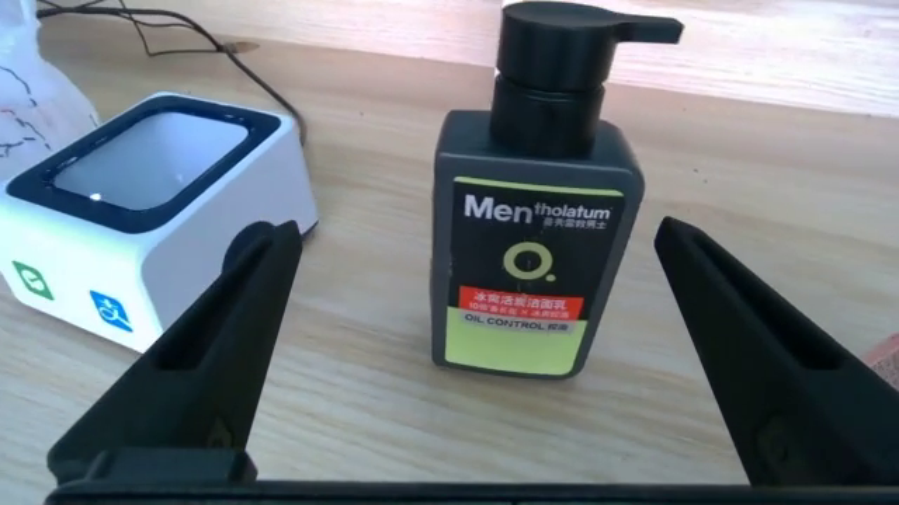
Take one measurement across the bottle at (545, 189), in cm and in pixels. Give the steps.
True span ≈ 6.7 cm
Opposite edges: (435, 163), (636, 211)
Span in pixels = √((636 - 435)² + (211 - 163)²) = 207 px
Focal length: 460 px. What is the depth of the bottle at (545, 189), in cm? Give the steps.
Depth = focal length · true span / span in pixels = 460 · 6.7 / 207 = 14.9 cm
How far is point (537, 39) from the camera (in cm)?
13.0
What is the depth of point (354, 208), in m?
0.30
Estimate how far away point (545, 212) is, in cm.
15.3
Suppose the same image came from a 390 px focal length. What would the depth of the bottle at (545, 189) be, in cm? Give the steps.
Depth = focal length · true span / span in pixels = 390 · 6.7 / 207 = 12.6 cm
